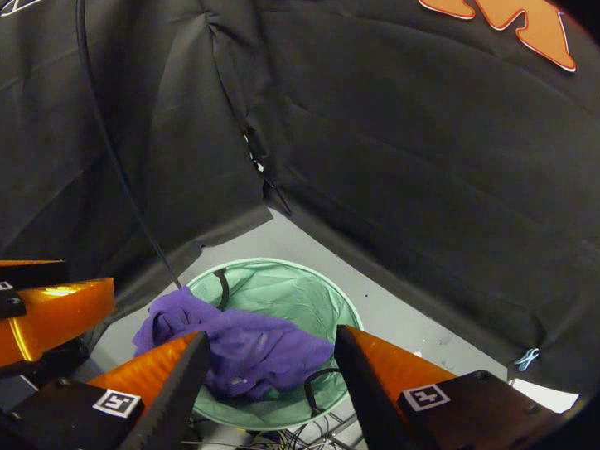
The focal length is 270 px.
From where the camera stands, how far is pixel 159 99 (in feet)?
2.401

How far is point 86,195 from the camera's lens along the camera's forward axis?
675 mm

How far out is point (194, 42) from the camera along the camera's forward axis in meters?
0.681

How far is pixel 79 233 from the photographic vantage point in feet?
2.303

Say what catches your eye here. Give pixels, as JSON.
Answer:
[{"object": "hamper", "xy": [285, 292]}]

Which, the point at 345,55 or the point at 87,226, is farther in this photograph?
the point at 87,226

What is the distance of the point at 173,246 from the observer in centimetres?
102.4

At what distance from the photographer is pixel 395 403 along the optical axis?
2.86 inches

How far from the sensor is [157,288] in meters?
0.949

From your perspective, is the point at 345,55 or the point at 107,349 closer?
the point at 345,55

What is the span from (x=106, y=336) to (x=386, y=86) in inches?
55.14

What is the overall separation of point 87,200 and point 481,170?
117.2 centimetres

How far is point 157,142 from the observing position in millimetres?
801

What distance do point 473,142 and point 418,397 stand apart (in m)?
0.647

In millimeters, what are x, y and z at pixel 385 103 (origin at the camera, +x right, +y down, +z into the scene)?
(231, -351, 596)

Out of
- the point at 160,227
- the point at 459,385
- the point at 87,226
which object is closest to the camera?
the point at 459,385

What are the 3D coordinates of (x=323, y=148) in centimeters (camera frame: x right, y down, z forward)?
(8.2, -28.0, 83.2)

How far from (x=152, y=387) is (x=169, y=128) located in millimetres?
957
